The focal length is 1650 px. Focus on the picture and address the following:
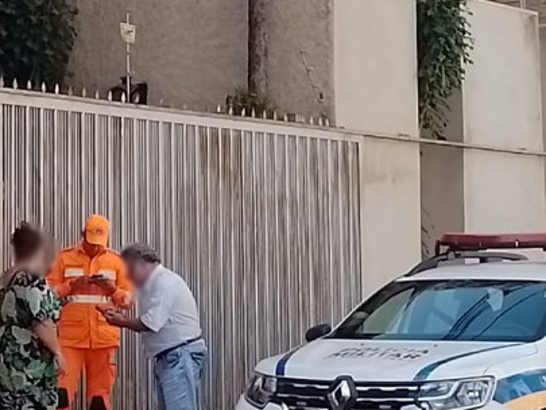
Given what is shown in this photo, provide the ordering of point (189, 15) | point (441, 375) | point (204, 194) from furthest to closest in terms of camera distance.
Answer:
1. point (189, 15)
2. point (204, 194)
3. point (441, 375)

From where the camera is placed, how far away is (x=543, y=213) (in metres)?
19.3

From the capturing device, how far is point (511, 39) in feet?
61.8

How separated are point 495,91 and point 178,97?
3.93 m

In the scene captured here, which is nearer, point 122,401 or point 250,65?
point 122,401

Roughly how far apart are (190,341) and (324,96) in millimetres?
4807

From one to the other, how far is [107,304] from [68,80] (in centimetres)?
580

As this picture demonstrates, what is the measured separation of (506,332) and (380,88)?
6332mm

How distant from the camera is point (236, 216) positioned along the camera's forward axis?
1418 centimetres

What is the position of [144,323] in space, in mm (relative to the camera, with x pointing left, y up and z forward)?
(874, -807, 11260)

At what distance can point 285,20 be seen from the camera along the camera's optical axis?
15956 millimetres

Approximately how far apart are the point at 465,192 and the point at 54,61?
4602mm

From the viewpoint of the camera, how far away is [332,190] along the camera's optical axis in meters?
15.4

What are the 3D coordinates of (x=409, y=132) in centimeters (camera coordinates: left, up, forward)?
(-136, 72, 1669)

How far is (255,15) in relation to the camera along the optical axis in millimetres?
15706

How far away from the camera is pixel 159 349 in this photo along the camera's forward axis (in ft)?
37.5

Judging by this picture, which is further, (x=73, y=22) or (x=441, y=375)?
(x=73, y=22)

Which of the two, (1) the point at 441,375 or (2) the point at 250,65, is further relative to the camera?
(2) the point at 250,65

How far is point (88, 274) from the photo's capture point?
11526 mm

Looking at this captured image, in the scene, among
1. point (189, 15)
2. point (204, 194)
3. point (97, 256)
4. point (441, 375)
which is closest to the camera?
point (441, 375)

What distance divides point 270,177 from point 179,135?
1253 millimetres

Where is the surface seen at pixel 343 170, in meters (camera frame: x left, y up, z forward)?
(-0.65, 0.32, 15.51)

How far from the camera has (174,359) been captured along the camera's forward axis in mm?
11440
